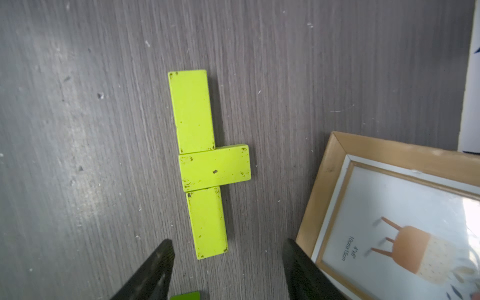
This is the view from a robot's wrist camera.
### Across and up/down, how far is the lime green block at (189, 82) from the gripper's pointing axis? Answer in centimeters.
3.5 centimeters to the left, then 7.4 centimeters up.

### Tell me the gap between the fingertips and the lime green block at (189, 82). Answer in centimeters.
11.1 centimeters.

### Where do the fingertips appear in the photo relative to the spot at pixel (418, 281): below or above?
Above.

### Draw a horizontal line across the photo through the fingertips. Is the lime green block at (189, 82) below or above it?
Above.

